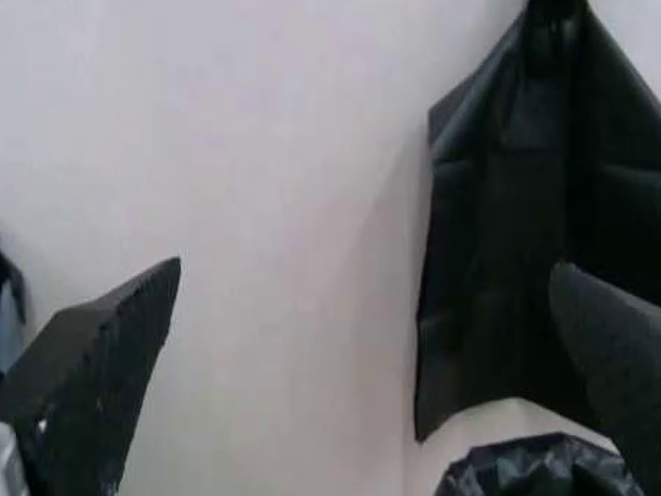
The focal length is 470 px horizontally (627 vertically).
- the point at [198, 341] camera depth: 54.5 centimeters
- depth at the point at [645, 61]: 51.3 centimeters
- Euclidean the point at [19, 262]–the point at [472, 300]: 50.5 centimeters
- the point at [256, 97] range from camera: 49.4 centimeters
